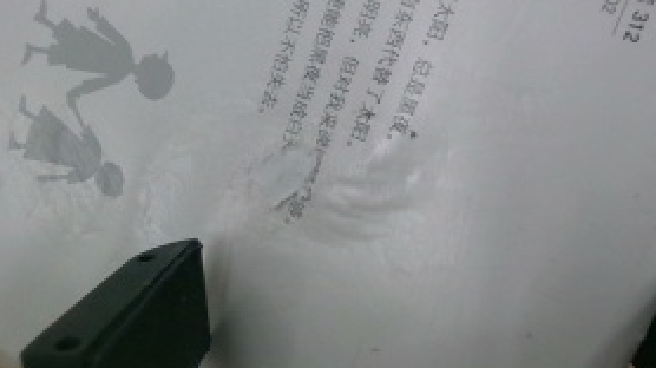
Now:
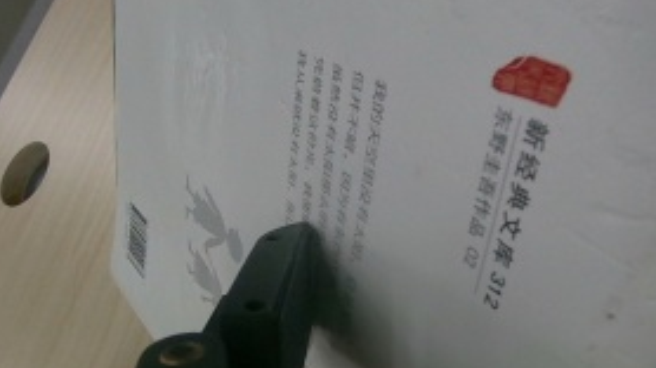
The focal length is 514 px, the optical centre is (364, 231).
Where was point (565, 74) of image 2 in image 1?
out of view
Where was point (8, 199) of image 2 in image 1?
out of view
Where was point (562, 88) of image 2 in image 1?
out of view
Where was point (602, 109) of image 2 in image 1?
out of view
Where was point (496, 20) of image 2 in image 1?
out of view
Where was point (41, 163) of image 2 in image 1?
out of view
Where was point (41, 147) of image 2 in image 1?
out of view
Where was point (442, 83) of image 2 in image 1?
out of view
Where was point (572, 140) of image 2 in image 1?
out of view
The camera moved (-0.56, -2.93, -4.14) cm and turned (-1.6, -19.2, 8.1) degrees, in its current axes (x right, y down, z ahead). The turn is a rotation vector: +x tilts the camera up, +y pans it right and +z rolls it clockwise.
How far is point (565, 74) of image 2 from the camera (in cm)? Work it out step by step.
In image 1: out of view, so can't triangulate
Estimated depth ≈ 5.8 cm
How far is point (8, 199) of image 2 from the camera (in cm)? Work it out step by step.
In image 1: out of view, so can't triangulate
Estimated depth ≈ 36.1 cm
